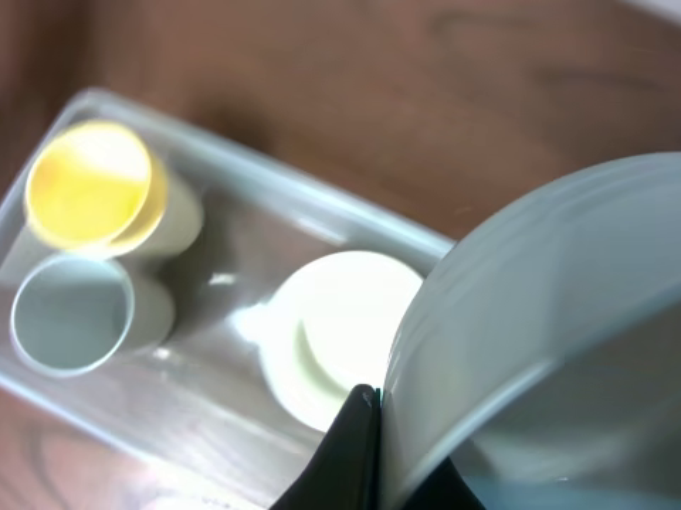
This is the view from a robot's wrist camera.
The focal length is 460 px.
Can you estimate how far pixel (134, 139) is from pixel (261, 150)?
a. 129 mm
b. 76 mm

a

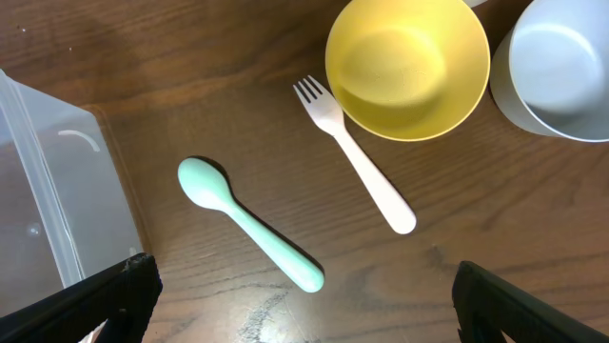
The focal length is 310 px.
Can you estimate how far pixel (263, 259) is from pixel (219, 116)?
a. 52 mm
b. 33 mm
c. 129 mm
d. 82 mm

c

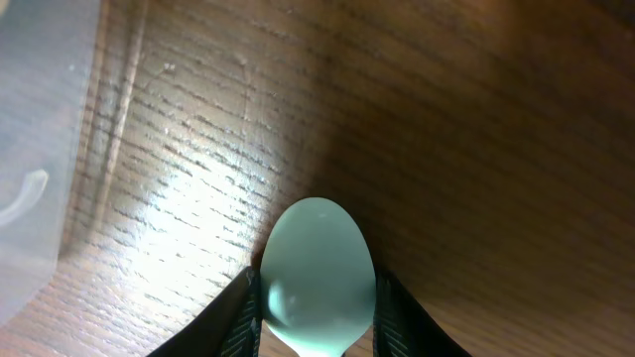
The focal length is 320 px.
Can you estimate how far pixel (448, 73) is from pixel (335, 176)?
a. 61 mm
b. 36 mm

b

